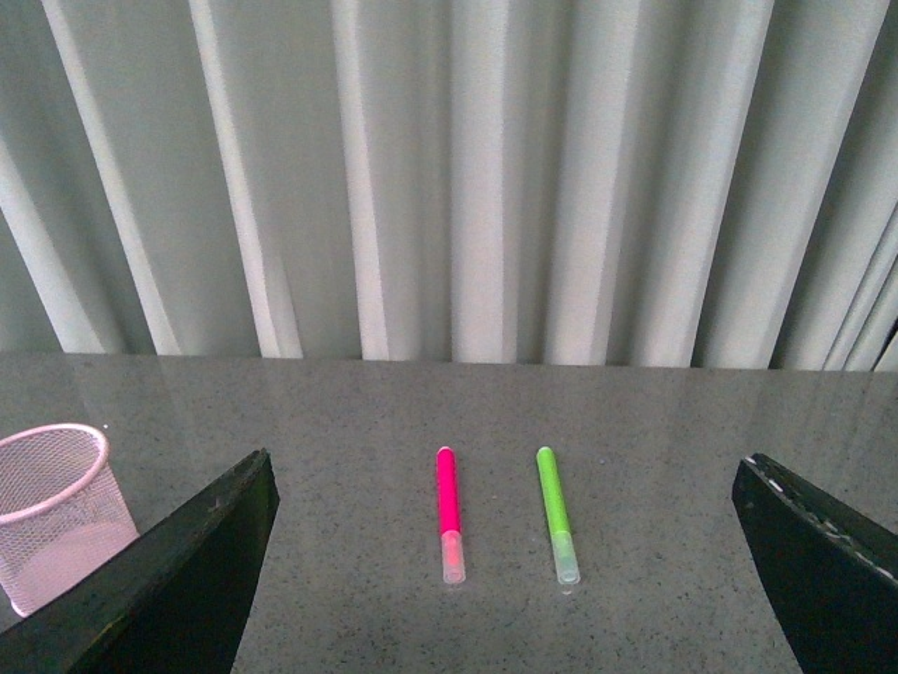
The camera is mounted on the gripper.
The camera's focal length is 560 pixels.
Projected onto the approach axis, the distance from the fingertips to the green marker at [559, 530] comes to 8.6 inches.
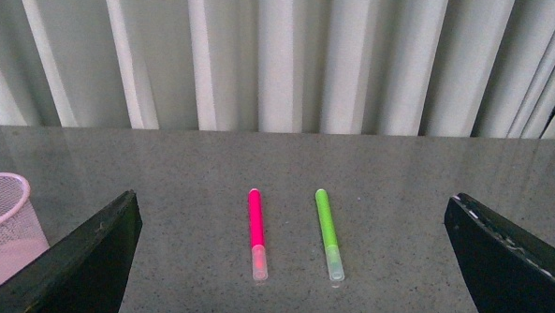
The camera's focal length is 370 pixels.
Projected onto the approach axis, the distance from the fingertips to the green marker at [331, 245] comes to 8.4 inches.
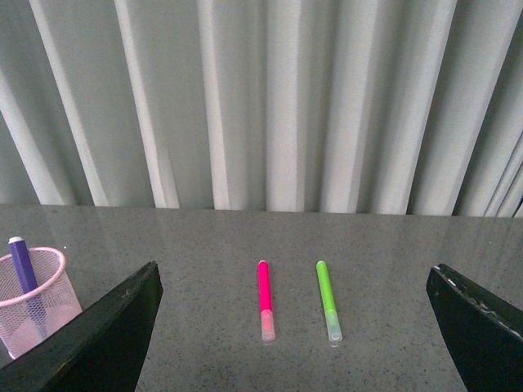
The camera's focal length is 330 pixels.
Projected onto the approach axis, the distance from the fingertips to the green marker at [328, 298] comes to 9.2 inches.
